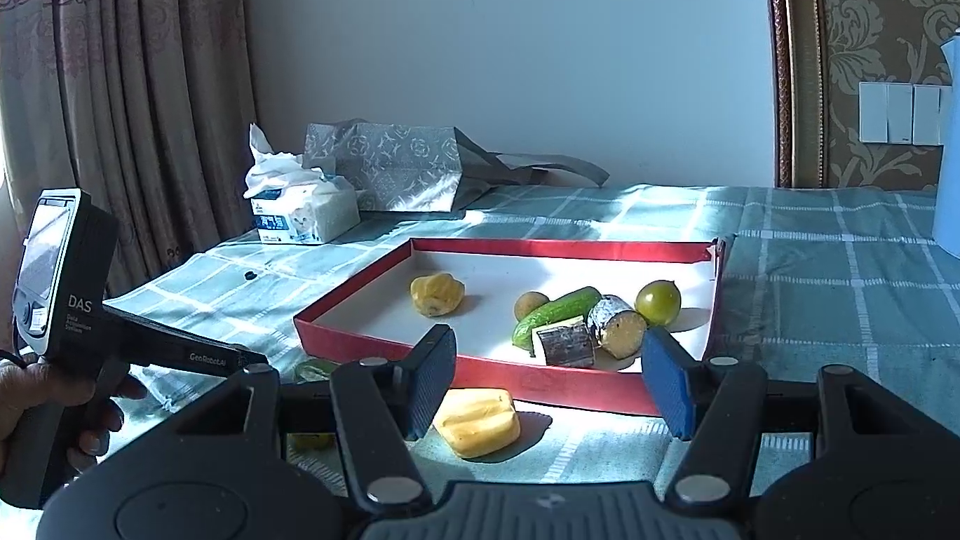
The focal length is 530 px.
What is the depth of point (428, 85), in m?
1.02
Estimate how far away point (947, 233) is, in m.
0.42
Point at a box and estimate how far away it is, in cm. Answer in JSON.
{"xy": [369, 318], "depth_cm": 43.6}
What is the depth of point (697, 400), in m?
0.09
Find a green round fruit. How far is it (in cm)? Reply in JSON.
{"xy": [657, 301], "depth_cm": 36.8}
